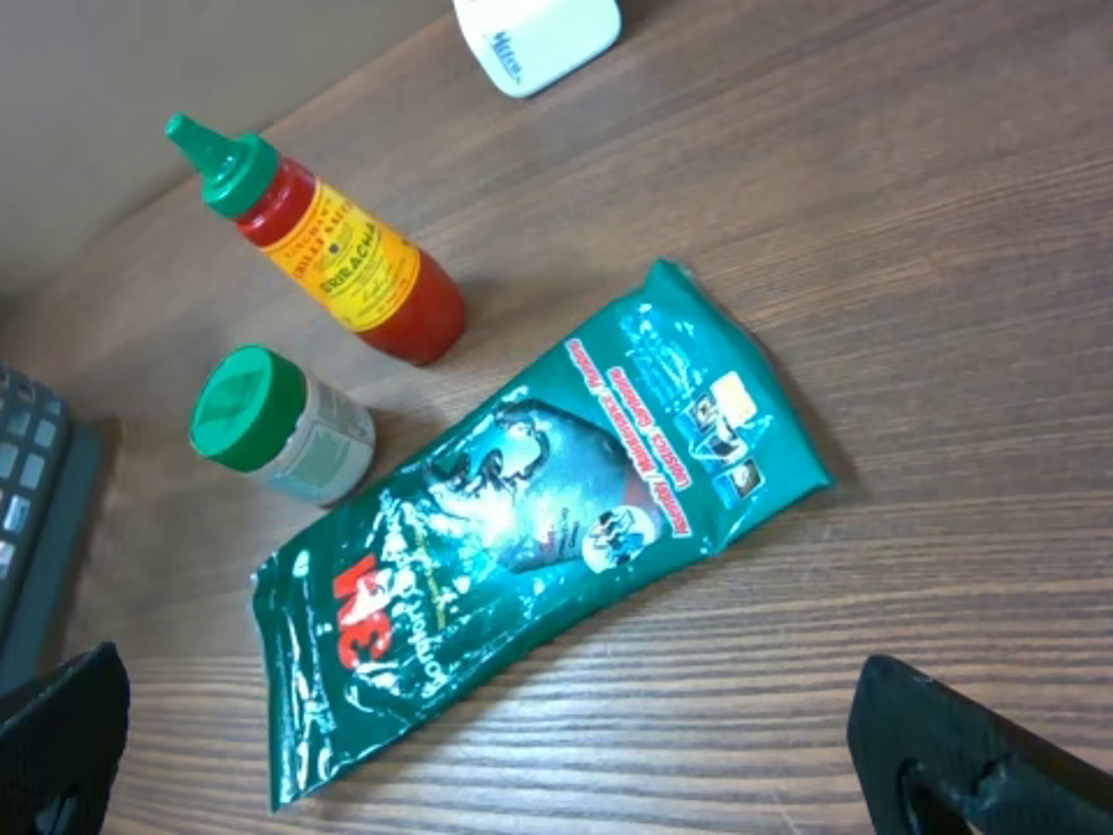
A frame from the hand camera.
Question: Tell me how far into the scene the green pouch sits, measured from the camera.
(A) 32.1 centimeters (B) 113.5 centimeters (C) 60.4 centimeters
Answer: (A) 32.1 centimeters

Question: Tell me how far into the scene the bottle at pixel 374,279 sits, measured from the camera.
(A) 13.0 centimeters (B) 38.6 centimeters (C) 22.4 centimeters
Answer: (B) 38.6 centimeters

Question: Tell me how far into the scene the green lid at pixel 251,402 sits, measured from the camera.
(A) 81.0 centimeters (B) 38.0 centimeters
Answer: (B) 38.0 centimeters

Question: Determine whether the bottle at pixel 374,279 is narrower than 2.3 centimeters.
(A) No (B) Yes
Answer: (A) No

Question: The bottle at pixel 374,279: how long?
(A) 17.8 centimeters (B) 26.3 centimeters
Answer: (A) 17.8 centimeters

